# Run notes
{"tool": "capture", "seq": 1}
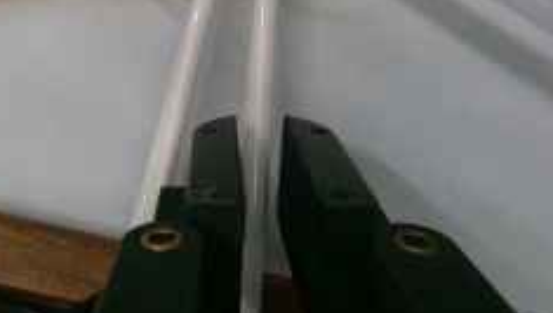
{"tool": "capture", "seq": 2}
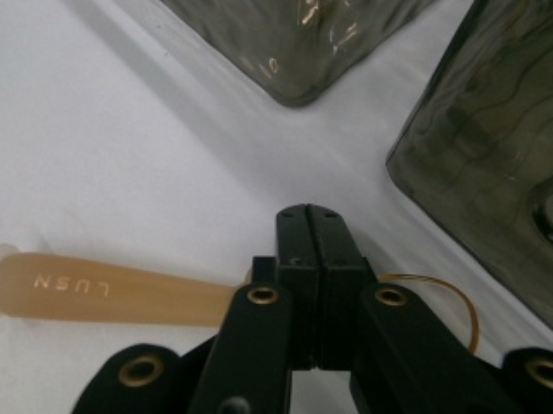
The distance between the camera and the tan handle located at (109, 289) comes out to 0.097 m.
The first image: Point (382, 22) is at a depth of 0.132 m.
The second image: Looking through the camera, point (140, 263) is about 0.113 m away.
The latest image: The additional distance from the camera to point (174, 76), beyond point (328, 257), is 0.064 m.
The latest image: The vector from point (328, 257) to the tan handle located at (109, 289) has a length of 0.060 m.
